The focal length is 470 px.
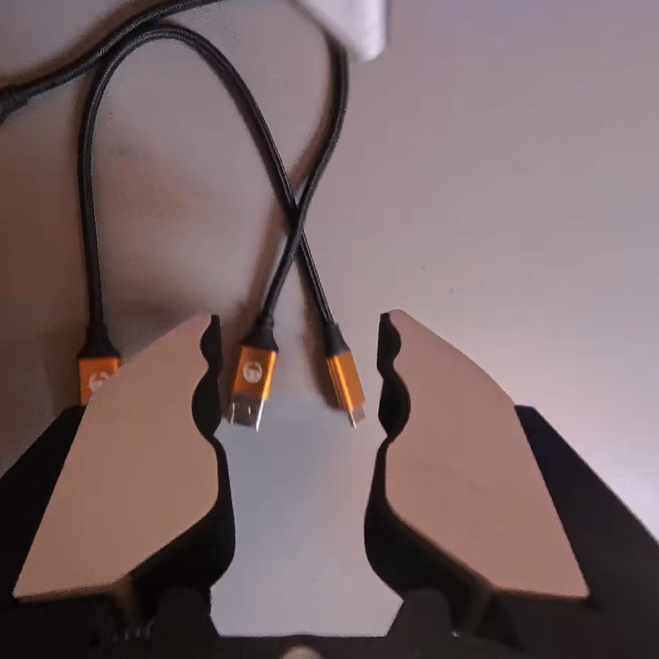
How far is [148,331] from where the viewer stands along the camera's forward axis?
172 millimetres

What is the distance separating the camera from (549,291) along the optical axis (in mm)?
197

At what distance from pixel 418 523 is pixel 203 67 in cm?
17.4

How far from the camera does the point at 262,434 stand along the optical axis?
17.8cm

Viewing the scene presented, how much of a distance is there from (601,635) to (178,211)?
167mm

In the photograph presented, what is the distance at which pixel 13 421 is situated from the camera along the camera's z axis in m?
0.164

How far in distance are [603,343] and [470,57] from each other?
0.415 ft

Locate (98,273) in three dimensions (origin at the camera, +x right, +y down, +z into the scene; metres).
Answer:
(-0.083, -0.020, 0.165)

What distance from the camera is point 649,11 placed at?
0.670 ft

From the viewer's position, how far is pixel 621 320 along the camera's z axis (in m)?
0.202

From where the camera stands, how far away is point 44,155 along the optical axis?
16.6 cm

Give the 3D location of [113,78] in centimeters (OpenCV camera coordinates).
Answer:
(-7.9, -9.1, 17.0)

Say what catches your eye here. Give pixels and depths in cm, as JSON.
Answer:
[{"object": "worktop", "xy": [592, 211], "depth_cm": 20.0}]

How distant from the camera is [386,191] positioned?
18.6 centimetres
